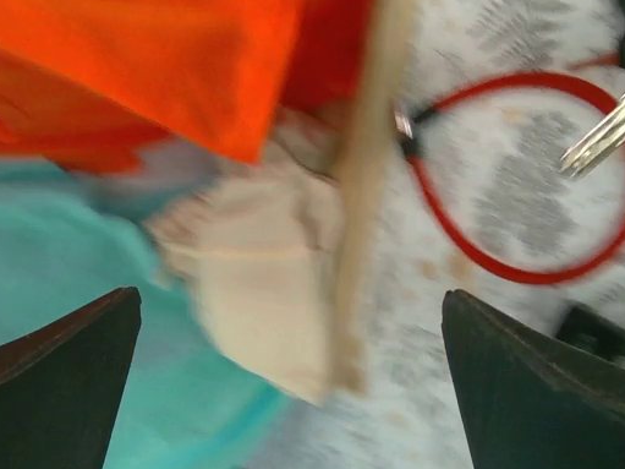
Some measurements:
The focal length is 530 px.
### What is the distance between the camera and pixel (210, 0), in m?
0.286 meters

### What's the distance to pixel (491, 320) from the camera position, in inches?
4.6 inches

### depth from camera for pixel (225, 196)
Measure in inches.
23.1 inches

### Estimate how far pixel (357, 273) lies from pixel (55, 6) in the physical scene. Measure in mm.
418 millimeters

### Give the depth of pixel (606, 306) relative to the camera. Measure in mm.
403 millimeters

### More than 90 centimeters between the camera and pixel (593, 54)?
nope

